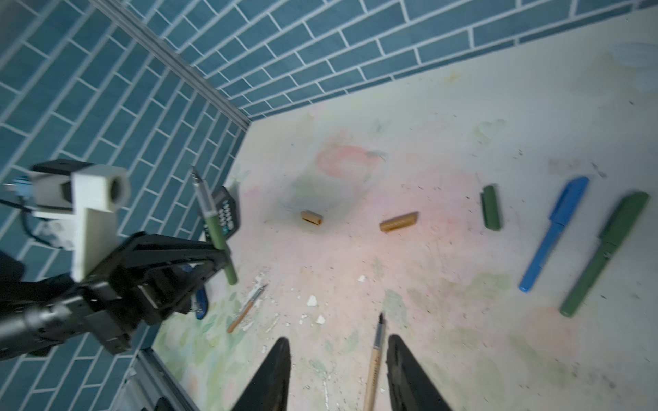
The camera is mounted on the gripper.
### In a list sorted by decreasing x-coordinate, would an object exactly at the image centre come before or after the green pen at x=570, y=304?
after

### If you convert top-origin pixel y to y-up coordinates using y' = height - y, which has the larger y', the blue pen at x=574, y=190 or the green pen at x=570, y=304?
the blue pen

